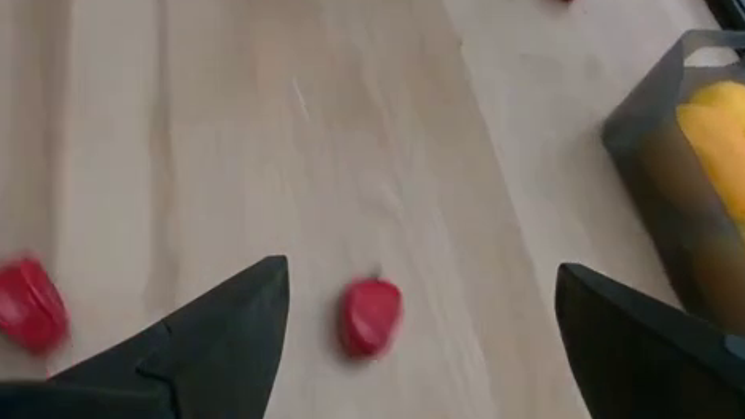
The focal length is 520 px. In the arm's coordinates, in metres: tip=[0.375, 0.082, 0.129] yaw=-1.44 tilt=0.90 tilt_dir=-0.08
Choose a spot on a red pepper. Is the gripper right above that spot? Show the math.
Red pepper: pixel (15, 293)
Spot straight below the gripper: (321, 385)
Error right in the image ≈ -0.119 m
Error up in the image ≈ 0.021 m
Image right, in the arm's axes = (cos(yaw), sin(yaw)) = (cos(-1.44), sin(-1.44)) = (0.130, -0.991)
Image up, in the arm's axes = (-sin(yaw), cos(yaw)) = (0.991, 0.130)
Move = error right × image right + error up × image up = -0.119 × (0.130, -0.991) + 0.021 × (0.991, 0.130) = (0.005, 0.121) m
New position = tip + move = (0.375, 0.082) + (0.005, 0.121) = (0.380, 0.203) m
Length of the move = √(0.005² + 0.121²) = 0.121 m
Lined up (within 0.02 m)? 0.121 ≥ 0.02, so no
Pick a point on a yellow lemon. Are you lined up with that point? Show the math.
Yellow lemon: pixel (725, 94)
Spot straight below the gripper: (321, 385)
Error right in the image ≈ 0.258 m
Error up in the image ≈ 0.192 m
Image right, in the arm's axes = (cos(yaw), sin(yaw)) = (cos(-1.44), sin(-1.44)) = (0.130, -0.991)
Image up, in the arm's axes = (-sin(yaw), cos(yaw)) = (0.991, 0.130)
Move = error right × image right + error up × image up = 0.258 × (0.130, -0.991) + 0.192 × (0.991, 0.130) = (0.224, -0.231) m
New position = tip + move = (0.375, 0.082) + (0.224, -0.231) = (0.599, -0.149) m
Length of the move = √(0.224² + (-0.231)²) = 0.322 m
Lined up (within 0.02 m)? 0.322 ≥ 0.02, so no
